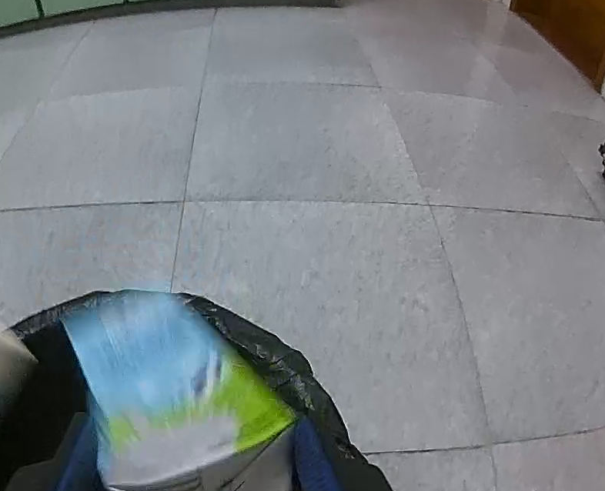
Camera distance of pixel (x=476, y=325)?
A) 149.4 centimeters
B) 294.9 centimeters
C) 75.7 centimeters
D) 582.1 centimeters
C)

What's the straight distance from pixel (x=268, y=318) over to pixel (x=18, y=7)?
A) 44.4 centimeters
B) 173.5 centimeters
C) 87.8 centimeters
B)

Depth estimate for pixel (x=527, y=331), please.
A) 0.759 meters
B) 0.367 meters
A)

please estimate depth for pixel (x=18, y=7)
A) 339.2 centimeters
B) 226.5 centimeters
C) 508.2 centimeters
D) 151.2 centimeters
D)

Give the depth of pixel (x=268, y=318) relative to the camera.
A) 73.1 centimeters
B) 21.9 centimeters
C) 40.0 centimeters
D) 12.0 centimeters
A)

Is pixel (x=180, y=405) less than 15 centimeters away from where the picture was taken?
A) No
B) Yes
B)

